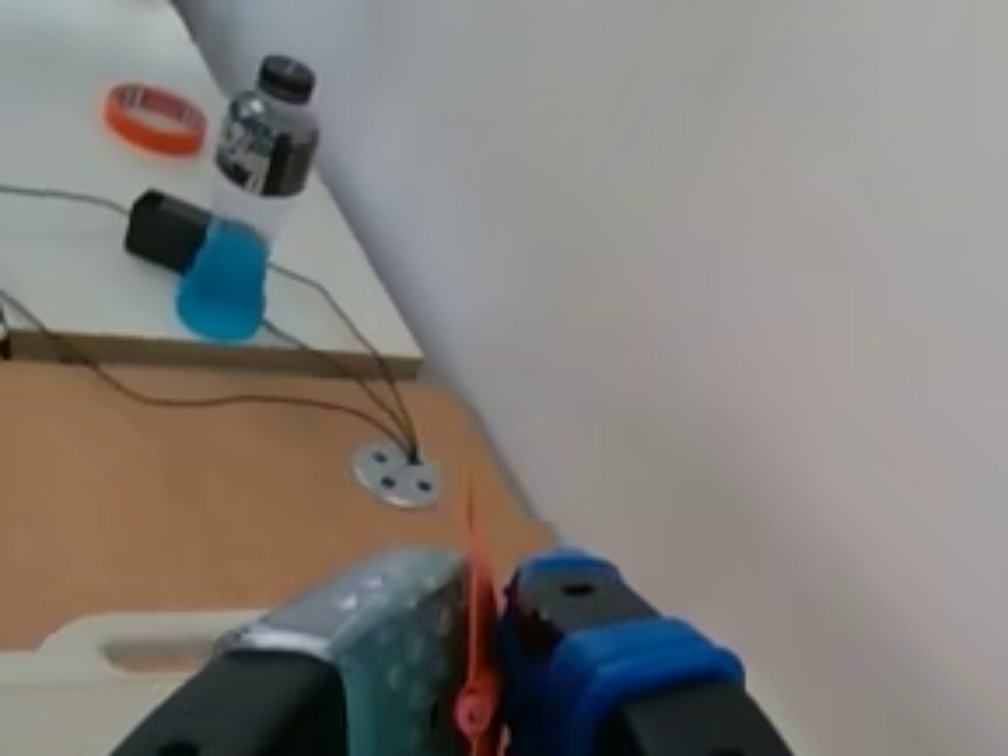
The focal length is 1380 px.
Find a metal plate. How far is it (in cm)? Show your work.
Location: (407, 481)
Opposite edges: (354, 458), (440, 497)
Span in the image = √((440 − 354)² + (497 − 458)²) = 94 px
True span ≈ 7.2 cm
Distance = focal length × true span / span in the image = 1380 × 7.2 / 94 = 105.7 cm
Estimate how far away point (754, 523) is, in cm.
90.1
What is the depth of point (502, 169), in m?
1.111
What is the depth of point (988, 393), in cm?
74.7
